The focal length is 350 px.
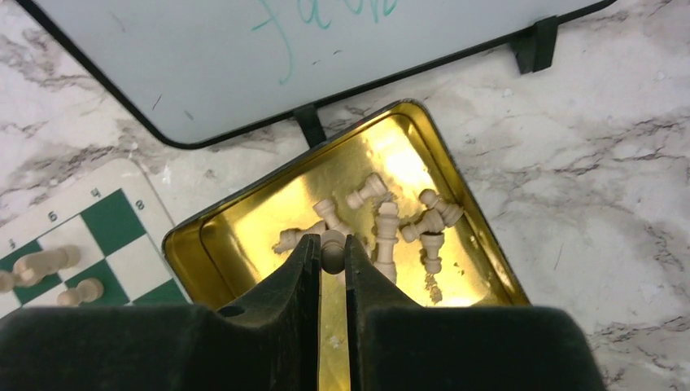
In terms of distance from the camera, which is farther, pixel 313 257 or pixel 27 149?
pixel 27 149

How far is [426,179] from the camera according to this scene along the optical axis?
24.2 cm

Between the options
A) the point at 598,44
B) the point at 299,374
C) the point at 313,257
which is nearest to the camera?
the point at 299,374

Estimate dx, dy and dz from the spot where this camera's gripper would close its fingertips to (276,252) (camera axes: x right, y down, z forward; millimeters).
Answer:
(-44, 20, 99)

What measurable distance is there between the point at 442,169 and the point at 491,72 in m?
0.075

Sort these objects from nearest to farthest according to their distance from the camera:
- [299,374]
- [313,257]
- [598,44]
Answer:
[299,374] → [313,257] → [598,44]

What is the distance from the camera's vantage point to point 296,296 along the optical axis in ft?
0.272

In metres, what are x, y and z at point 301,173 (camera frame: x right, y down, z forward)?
(-0.031, -0.016, 0.244)

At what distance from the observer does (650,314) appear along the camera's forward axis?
0.248 meters

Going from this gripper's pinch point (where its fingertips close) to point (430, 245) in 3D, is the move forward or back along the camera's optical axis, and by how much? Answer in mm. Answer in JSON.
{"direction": "forward", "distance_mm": 82}

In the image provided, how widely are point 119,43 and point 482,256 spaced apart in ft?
0.799

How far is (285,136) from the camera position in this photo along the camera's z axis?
0.807ft

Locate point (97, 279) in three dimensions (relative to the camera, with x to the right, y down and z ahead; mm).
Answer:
(-181, 60, 254)

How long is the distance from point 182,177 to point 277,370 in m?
0.224

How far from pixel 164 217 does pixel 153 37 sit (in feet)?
0.428

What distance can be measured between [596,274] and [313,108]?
22.6 cm

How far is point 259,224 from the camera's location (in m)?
0.248

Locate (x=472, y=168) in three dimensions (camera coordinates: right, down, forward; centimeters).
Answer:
(8.7, -2.0, 24.4)

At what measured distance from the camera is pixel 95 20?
154mm

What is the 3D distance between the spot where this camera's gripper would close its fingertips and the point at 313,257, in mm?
36

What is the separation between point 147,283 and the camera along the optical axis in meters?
0.254

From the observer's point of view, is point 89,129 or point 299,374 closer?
point 299,374

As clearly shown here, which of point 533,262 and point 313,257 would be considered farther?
point 533,262

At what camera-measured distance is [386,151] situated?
0.241 m

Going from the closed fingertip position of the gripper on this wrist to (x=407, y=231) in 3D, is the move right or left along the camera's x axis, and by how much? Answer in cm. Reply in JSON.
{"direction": "right", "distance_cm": 4.5}

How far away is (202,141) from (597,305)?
293 mm

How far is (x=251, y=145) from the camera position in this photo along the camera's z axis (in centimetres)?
24.7
